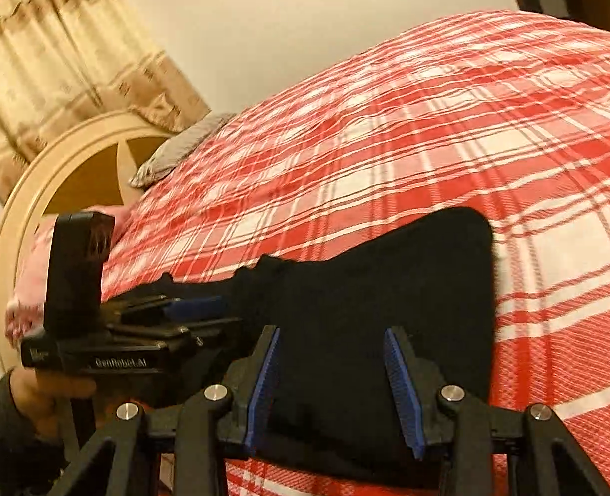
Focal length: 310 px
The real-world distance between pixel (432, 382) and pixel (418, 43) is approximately 110.0 centimeters.
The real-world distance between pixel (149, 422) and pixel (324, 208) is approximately 27.6 centimeters.
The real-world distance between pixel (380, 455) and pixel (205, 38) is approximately 265.3 centimeters.
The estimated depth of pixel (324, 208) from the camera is 32.0 centimeters.
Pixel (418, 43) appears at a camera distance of 82.0 centimeters.
